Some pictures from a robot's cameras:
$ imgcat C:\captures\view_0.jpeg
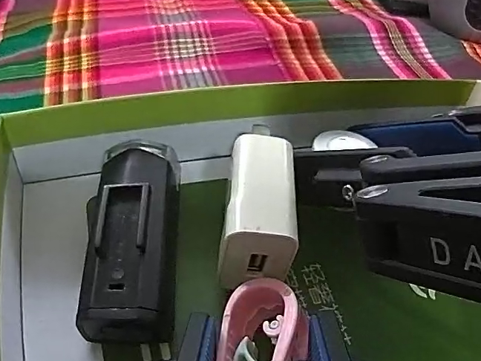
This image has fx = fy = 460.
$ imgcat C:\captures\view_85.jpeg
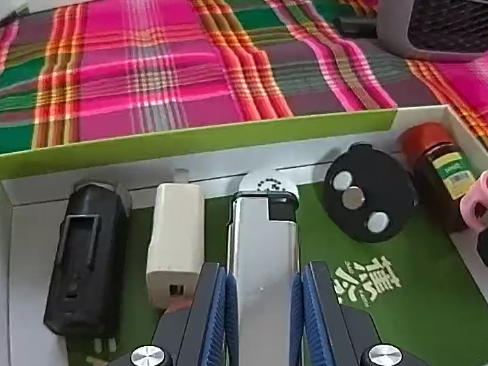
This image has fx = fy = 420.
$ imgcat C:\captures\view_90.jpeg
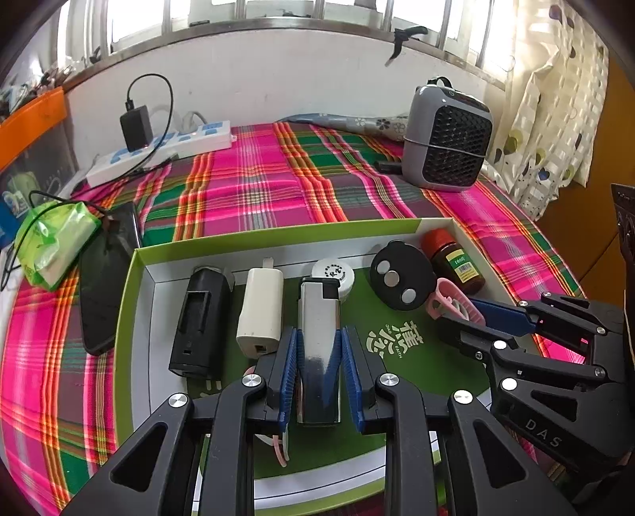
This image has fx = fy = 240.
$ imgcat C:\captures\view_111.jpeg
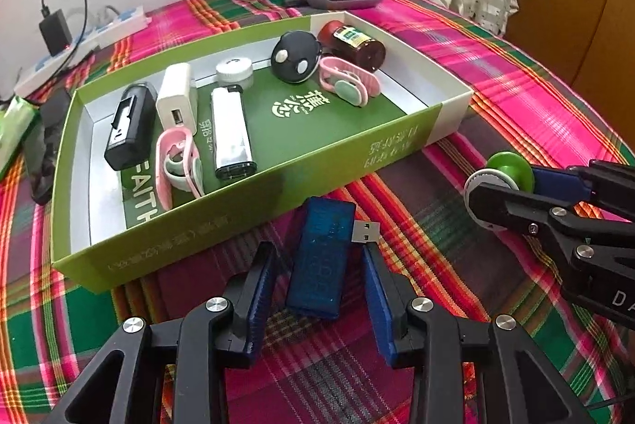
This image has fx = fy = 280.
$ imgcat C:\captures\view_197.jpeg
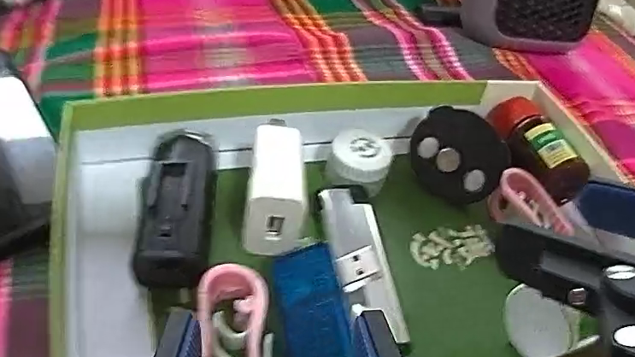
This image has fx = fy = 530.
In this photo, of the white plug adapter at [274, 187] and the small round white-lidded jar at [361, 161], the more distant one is the small round white-lidded jar.
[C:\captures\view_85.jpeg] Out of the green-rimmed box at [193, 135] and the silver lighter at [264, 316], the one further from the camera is the green-rimmed box.
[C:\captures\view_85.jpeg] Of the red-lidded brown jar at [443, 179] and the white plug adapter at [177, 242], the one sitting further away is the red-lidded brown jar.
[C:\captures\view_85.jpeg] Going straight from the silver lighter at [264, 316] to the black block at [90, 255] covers 7cm.
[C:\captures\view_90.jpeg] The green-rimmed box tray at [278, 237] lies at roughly 15cm from the camera.
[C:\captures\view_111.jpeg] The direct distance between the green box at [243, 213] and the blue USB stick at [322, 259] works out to 4cm.
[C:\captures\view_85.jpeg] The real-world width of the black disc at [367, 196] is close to 5cm.
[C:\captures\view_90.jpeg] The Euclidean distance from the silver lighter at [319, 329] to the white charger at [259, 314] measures 3cm.
